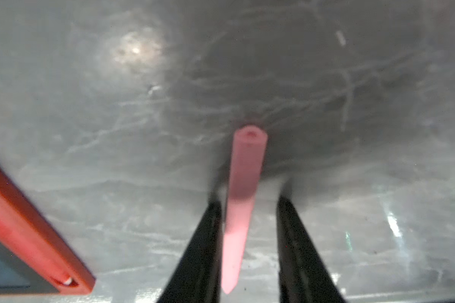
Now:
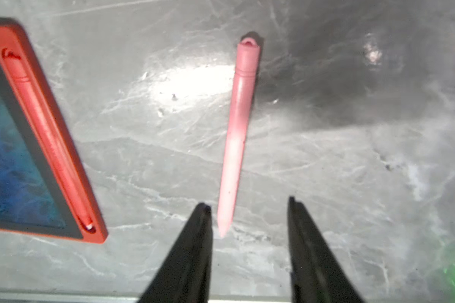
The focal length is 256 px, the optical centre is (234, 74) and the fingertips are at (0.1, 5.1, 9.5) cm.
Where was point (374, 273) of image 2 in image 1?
[428, 276]
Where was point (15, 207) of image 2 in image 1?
out of view
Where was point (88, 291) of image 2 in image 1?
out of view
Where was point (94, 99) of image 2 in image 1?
[50, 132]
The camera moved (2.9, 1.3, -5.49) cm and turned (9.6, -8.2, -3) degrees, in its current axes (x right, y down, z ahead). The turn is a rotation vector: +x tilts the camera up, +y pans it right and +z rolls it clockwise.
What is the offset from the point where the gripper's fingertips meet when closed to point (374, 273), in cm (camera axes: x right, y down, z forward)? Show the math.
In image 1: (428, 276)
Lens distortion: small
Without the rotation = (428, 276) rotated by (-9.6, 8.2, 3) degrees = (525, 413)
Parallax in x = 525 − 374 = 151 px
Pixels from centre = 525 − 234 = 291 px
Depth = (focal length × move right − pixels from centre × move ahead) / parallax = (256 × 2.9 − 291 × (-5.49)) / 151 = (742.4 − (-1597.59)) / 151 = 2339.99 / 151 = 15.5 cm
Right of the camera ≈ 8.5 cm
Down from the camera ≈ 11.3 cm
Offset = (right, down, depth) − fingertips = (8.5, 11.3, 15.5) − (0.1, 5.1, 9.5) = (8.4, 6.2, 6.0) cm
Between the fingers? no
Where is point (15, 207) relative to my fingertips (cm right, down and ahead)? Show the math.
In image 1: out of view, so can't triangulate
Depth ≈ 17.3 cm
Right of the camera ≈ -14.9 cm
Down from the camera ≈ 8.4 cm
Offset = (right, down, depth) − fingertips = (-14.9, 8.4, 17.3) − (0.1, 5.1, 9.5) = (-15.0, 3.3, 7.8) cm
Between the fingers? no
